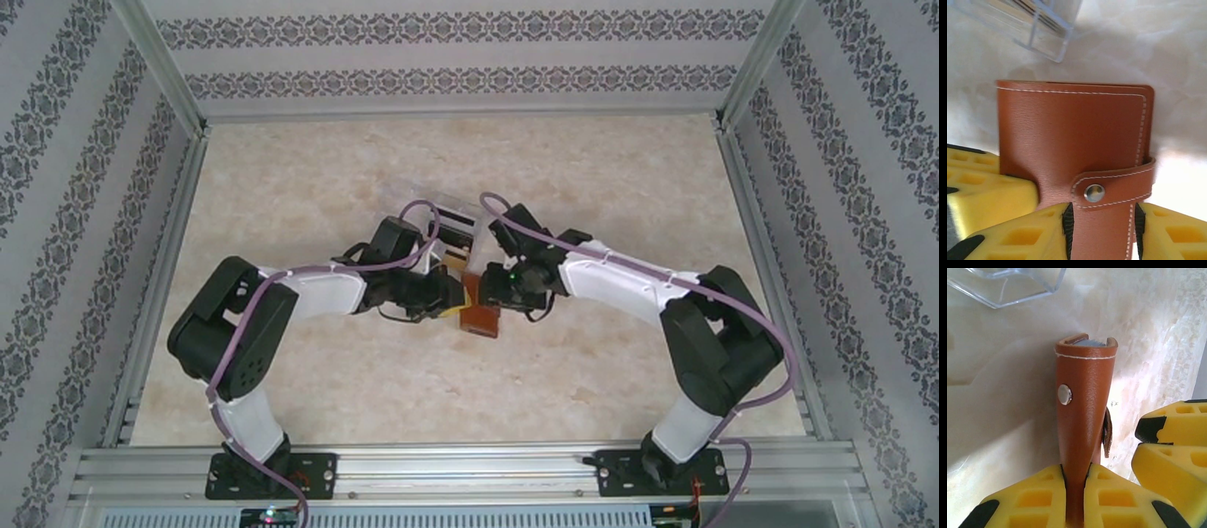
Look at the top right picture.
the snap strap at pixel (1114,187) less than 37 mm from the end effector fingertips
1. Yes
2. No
1
